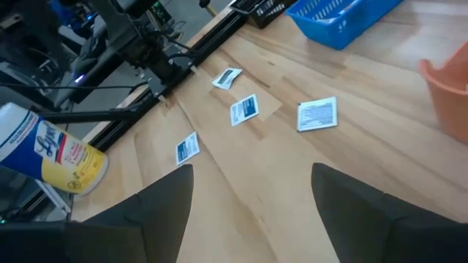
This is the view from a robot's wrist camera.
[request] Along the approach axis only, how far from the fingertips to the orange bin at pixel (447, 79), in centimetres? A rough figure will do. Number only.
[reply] 12
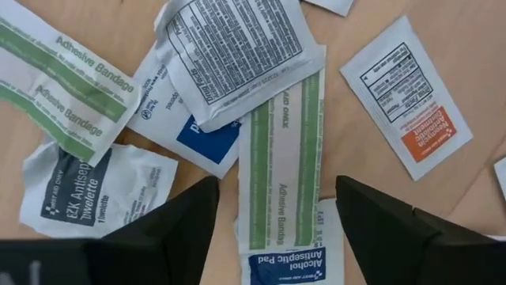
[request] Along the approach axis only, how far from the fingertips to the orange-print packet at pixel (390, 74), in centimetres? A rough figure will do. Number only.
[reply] 1
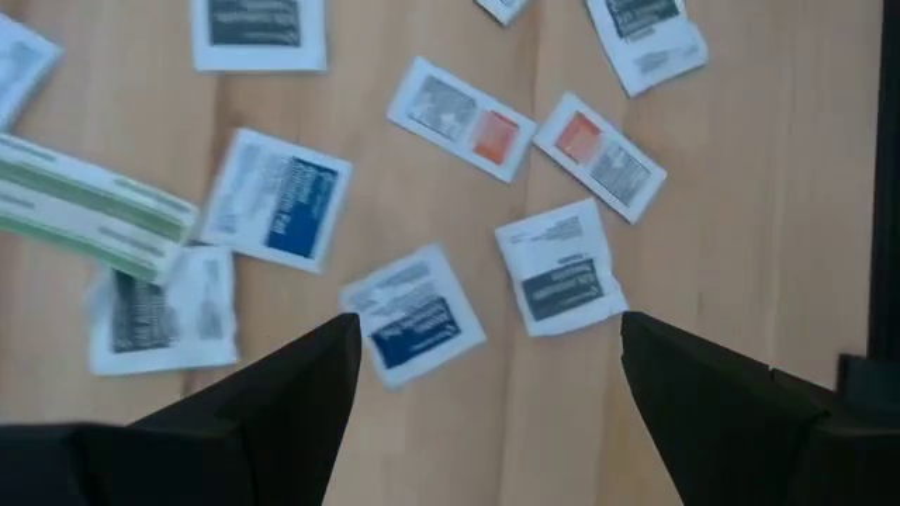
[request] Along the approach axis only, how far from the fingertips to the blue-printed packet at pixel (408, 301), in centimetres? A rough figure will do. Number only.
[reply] 8
